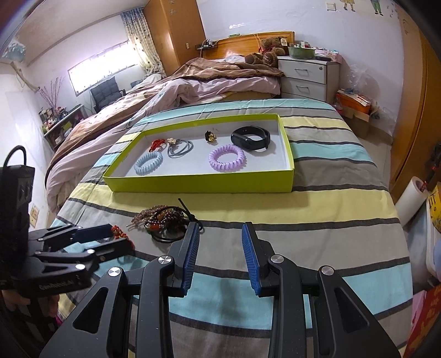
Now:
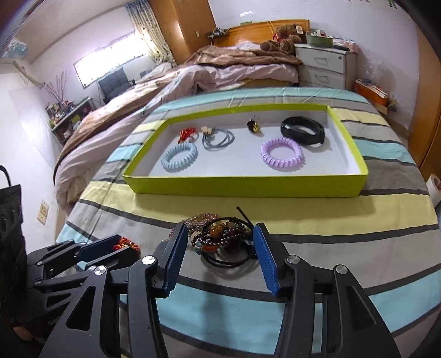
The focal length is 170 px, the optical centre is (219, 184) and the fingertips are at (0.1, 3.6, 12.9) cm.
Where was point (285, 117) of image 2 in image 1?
[238, 127]
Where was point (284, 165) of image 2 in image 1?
[225, 167]
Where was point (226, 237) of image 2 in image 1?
[165, 218]
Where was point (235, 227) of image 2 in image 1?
[173, 211]
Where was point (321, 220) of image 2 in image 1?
[250, 211]
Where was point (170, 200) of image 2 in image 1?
[137, 196]
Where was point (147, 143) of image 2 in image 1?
[124, 151]
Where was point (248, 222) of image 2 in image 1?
[186, 210]
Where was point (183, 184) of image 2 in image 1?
[148, 183]
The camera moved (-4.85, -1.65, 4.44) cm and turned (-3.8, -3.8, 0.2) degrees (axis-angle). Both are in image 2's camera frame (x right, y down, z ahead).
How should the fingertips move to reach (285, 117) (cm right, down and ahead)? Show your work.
Same point in image 1: (238, 127)
Lens distortion: too large to triangulate
Estimated depth ≈ 23.5 cm
Right of the camera ≈ 10.4 cm
Down from the camera ≈ -10.5 cm
Offset = (right, down, depth) - fingertips = (10.4, -10.5, 23.5) - (0.1, 3.6, 12.9) = (10.3, -14.1, 10.6) cm
Between the fingers? no
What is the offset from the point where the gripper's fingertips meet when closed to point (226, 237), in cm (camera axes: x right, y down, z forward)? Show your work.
Same point in image 1: (165, 218)
Lens distortion: small
With the camera's turn undone = (165, 218) rotated by (3.8, 3.8, -0.2) degrees = (178, 206)
Shift in x = 178 - 226 = -48 px
Pixels from centre = 178 - 219 = -41 px
Depth = (focal length * move right - pixels from centre * move ahead) / shift = (170 * (-4.85) - (-41) * 4.44) / (-48) = (-824.5 - (-182.04)) / (-48) = -642.46 / (-48) = 13.4 cm
Right of the camera = (x - centre x) * depth / focal length = (226 - 219) * 13.4 / 170 = 0.6 cm
Down from the camera = (y - centre y) * depth / focal length = (237 - 184) * 13.4 / 170 = 4.2 cm
Offset = (right, down, depth) - fingertips = (0.6, 4.2, 13.4) - (0.1, 3.6, 12.9) = (0.5, 0.6, 0.5) cm
Between the fingers? yes
